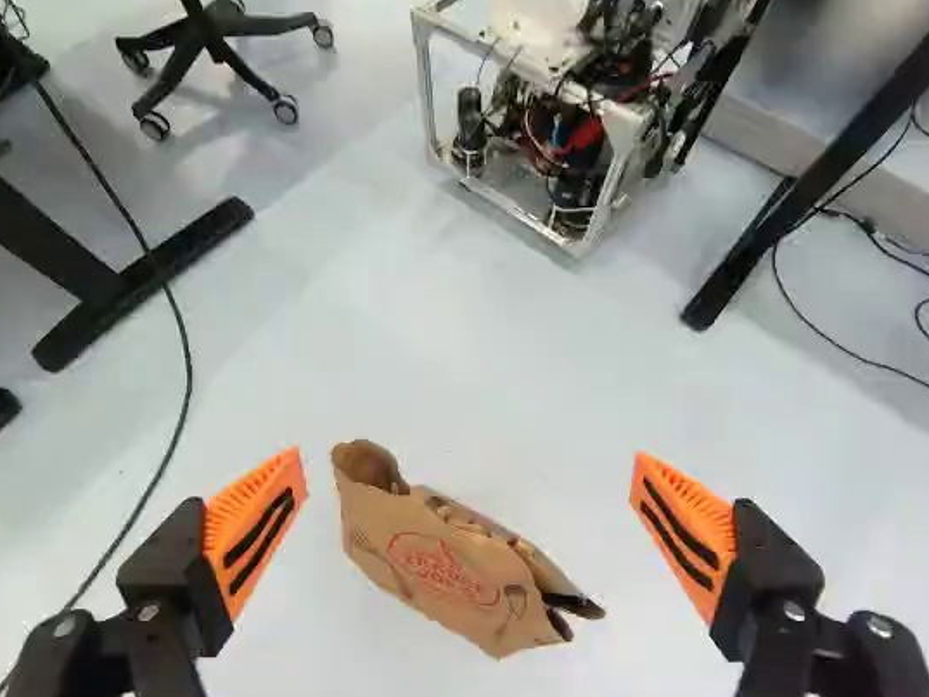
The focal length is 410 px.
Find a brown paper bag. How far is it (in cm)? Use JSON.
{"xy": [476, 578], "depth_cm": 56.5}
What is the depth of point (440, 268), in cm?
103.4
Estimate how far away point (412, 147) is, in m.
1.21
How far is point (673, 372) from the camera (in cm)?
92.3
